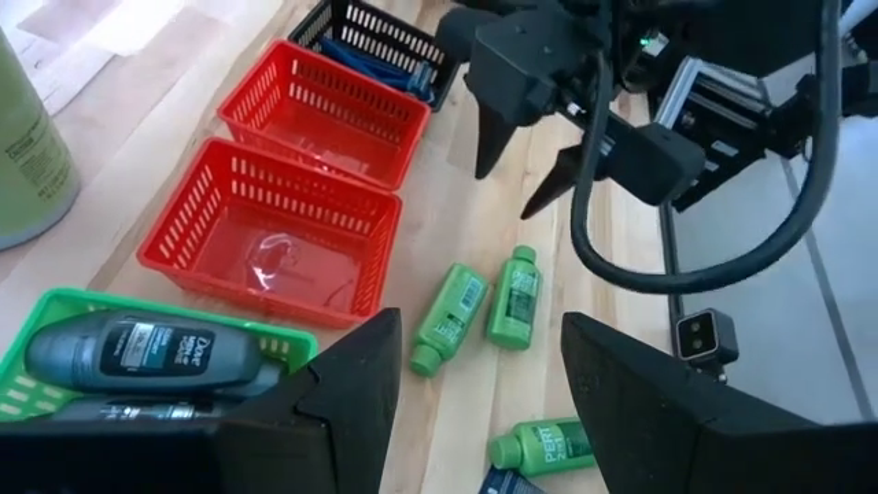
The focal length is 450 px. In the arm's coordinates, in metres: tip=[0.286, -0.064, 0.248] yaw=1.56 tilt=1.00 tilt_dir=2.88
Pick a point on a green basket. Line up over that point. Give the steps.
Green basket: pixel (32, 398)
Going straight down, the gripper lands at: (325, 471)
Error right in the image ≈ -0.167 m
Error up in the image ≈ 0.023 m
Image right, in the arm's axes = (cos(yaw), sin(yaw)) = (cos(1.56), sin(1.56)) = (0.011, 1.000)
Image up, in the arm's axes = (-sin(yaw), cos(yaw)) = (-1.000, 0.011)
Move = error right × image right + error up × image up = -0.167 × (0.011, 1.000) + 0.023 × (-1.000, 0.011) = (-0.025, -0.167) m
New position = tip + move = (0.286, -0.064) + (-0.025, -0.167) = (0.261, -0.231) m
Distance to move = √((-0.025)² + (-0.167)²) = 0.169 m
Lined up before the move (within 0.02 m)? 0.169 ≥ 0.02, so no
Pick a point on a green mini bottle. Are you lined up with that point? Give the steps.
Green mini bottle: pixel (511, 323)
Going straight down, the gripper lands at: (325, 471)
Error right in the image ≈ 0.130 m
Error up in the image ≈ 0.115 m
Image right, in the arm's axes = (cos(yaw), sin(yaw)) = (cos(1.56), sin(1.56)) = (0.011, 1.000)
Image up, in the arm's axes = (-sin(yaw), cos(yaw)) = (-1.000, 0.011)
Move = error right × image right + error up × image up = 0.130 × (0.011, 1.000) + 0.115 × (-1.000, 0.011) = (-0.114, 0.131) m
New position = tip + move = (0.286, -0.064) + (-0.114, 0.131) = (0.172, 0.067) m
Distance to move = √((-0.114)² + 0.131²) = 0.174 m
Lined up (within 0.02 m)? 0.174 ≥ 0.02, so no
